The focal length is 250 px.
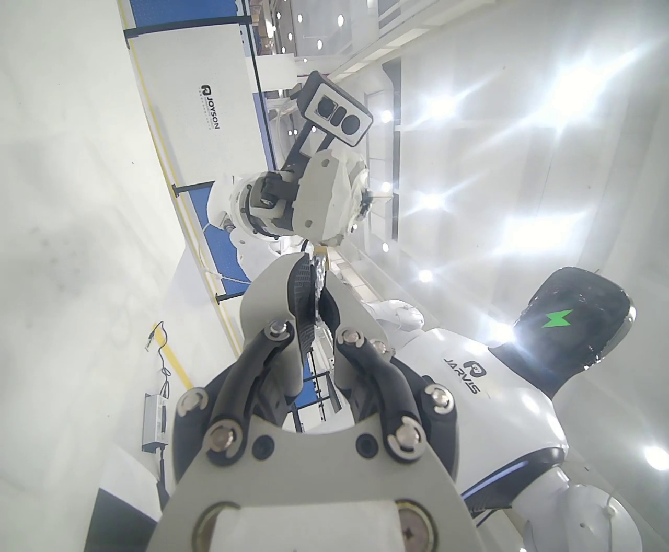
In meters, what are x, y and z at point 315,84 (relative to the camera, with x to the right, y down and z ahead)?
(-0.008, -0.166, 0.211)

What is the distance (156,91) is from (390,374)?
3153 millimetres

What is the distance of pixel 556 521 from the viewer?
29.5 cm

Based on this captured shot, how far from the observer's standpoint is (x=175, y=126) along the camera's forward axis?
7.785 feet

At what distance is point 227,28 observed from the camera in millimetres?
2068

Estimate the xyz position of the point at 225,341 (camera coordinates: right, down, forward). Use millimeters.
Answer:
(-1443, 940, 3588)

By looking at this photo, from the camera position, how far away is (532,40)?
2895mm

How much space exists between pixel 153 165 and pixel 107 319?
0.42 metres

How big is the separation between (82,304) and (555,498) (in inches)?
25.66

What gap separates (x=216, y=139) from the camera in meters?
2.52

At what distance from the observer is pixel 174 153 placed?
8.226 feet

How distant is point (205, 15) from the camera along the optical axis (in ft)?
6.47

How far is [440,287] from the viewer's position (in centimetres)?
507.0

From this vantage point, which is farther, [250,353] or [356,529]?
[250,353]

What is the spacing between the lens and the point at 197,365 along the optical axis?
2.28 m

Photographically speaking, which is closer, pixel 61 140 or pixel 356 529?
pixel 356 529

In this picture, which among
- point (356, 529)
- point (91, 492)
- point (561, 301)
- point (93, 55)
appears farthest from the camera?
point (561, 301)

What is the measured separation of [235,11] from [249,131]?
985mm

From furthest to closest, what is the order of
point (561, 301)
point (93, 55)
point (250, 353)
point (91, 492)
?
1. point (561, 301)
2. point (93, 55)
3. point (91, 492)
4. point (250, 353)

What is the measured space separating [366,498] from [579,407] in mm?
4126

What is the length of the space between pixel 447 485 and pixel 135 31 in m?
3.28

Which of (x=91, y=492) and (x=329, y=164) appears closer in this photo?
(x=329, y=164)

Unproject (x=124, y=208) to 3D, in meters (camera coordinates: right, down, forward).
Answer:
(-0.305, -0.103, 0.366)
